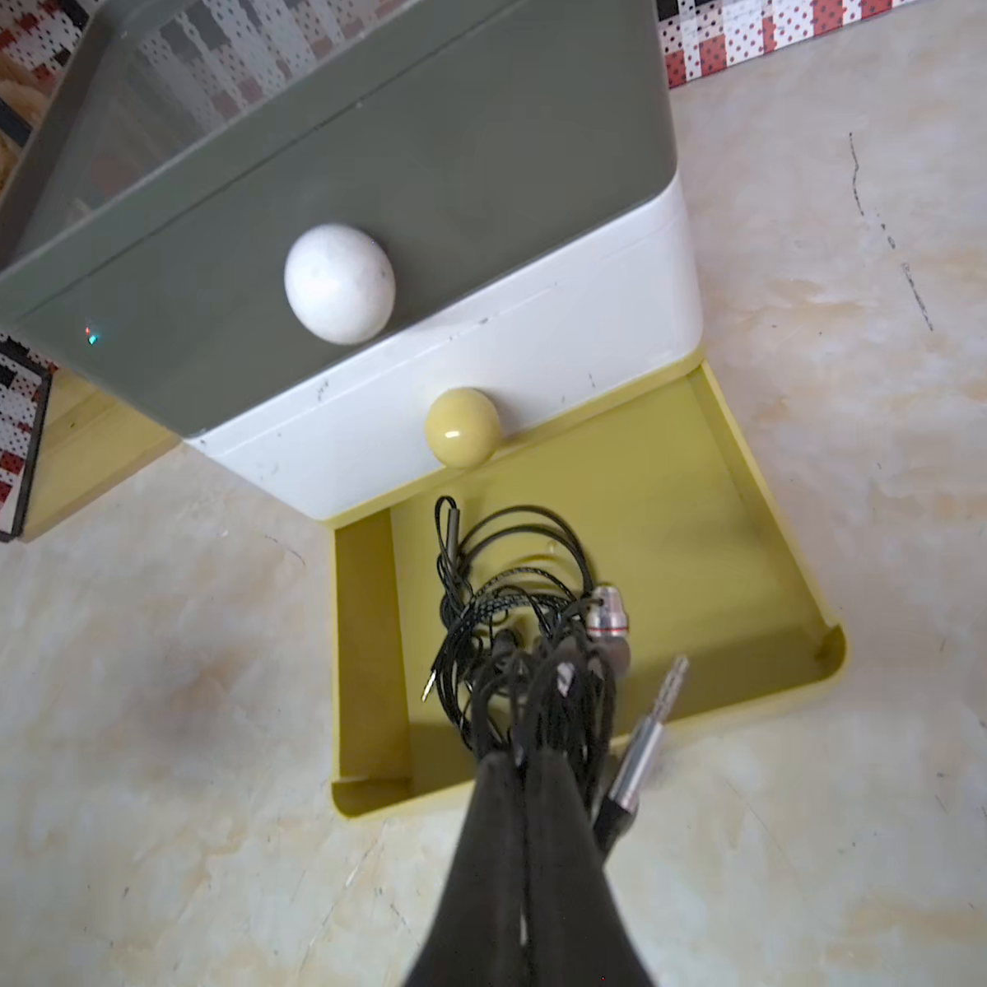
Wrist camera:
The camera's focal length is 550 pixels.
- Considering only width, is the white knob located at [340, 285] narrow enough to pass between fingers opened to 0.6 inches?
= no
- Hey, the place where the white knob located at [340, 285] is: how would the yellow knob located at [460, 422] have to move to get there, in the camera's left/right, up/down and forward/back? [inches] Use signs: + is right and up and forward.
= -1.0, 1.1, -2.3
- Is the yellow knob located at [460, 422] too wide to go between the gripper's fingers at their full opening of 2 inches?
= no
